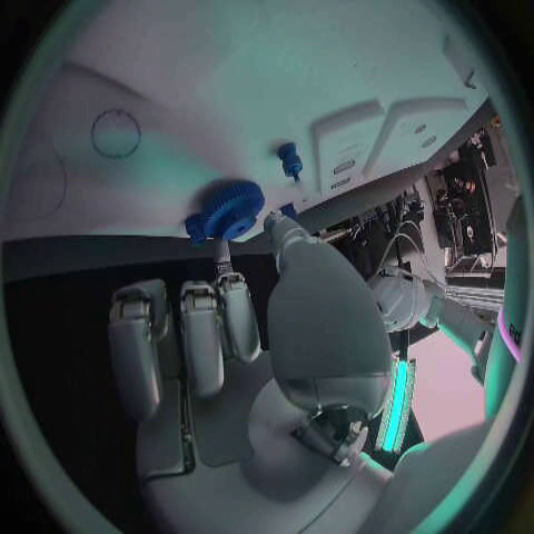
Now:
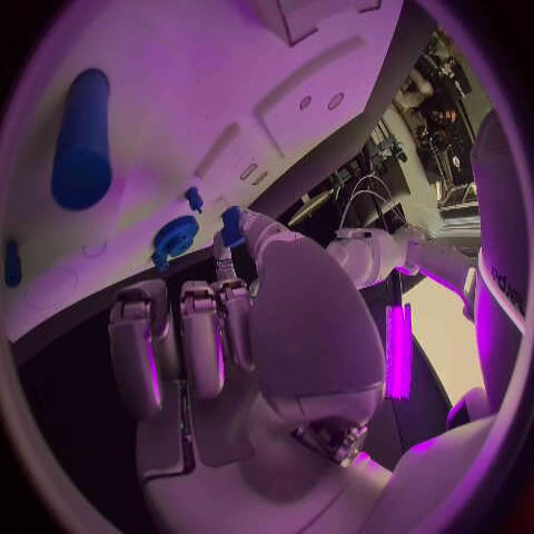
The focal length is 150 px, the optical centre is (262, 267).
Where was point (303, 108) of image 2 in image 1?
[415, 132]
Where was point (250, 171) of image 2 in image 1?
[344, 168]
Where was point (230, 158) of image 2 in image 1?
[348, 139]
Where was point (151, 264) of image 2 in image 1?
[182, 232]
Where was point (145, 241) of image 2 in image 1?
[191, 190]
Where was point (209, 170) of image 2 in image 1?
[327, 136]
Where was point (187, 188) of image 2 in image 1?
[290, 141]
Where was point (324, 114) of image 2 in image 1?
[417, 147]
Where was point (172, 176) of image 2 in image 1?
[298, 104]
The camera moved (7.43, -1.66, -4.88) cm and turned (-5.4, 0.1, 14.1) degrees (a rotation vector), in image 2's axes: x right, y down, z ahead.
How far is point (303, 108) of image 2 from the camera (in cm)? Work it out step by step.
In image 1: (415, 132)
Lens distortion: too large to triangulate
Estimated depth: about 11.1 cm
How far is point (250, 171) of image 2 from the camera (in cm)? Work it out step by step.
In image 1: (344, 168)
Lens distortion: too large to triangulate
Estimated depth: about 17.5 cm
